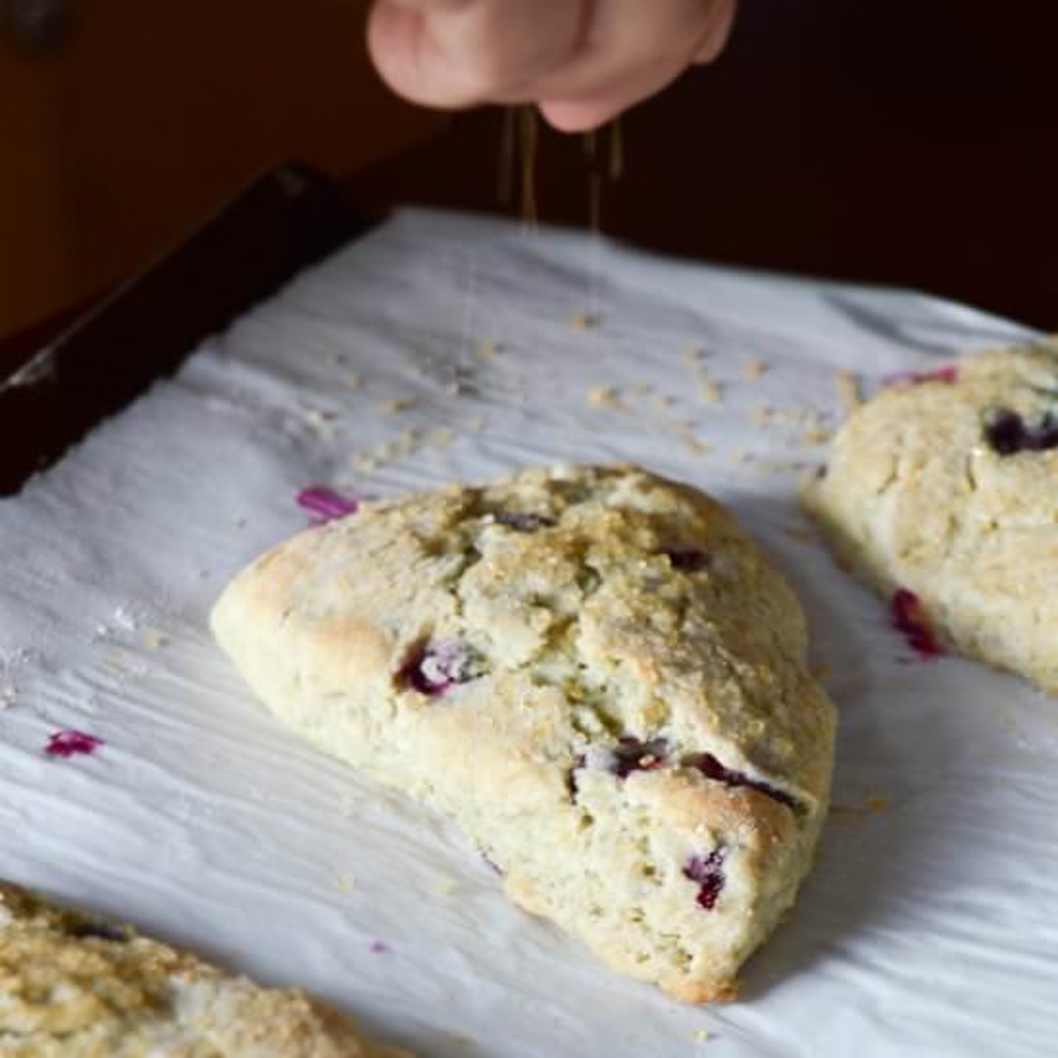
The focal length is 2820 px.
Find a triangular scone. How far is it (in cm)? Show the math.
Pixel: (566, 697)
Edges: (301, 535), (808, 853)
Size in the image = √((808 − 301)² + (853 − 535)²) = 598 px
True size ≈ 9.3 cm
Distance from the camera = focal length × true size ÷ size in the image = 2820 × 9.3 ÷ 598 = 43.9 cm
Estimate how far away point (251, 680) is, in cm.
45.9
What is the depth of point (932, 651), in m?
0.482
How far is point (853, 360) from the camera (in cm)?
57.4
